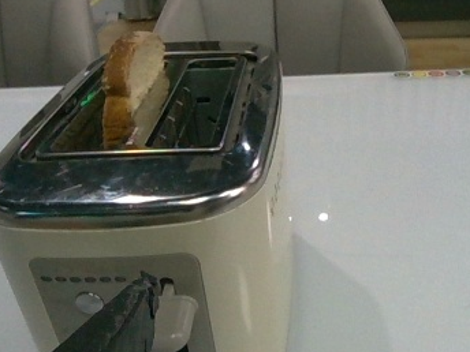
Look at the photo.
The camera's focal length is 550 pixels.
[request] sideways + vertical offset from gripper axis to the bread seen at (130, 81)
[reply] 11.9 cm to the left / 5.4 cm down
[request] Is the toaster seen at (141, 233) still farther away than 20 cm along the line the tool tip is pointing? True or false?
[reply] False
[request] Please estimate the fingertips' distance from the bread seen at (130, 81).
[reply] 26.6 cm
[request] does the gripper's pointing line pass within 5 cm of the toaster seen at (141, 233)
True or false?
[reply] False
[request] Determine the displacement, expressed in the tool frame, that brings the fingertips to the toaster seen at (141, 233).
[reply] 8.8 cm to the left / 8.7 cm down / 12.5 cm forward
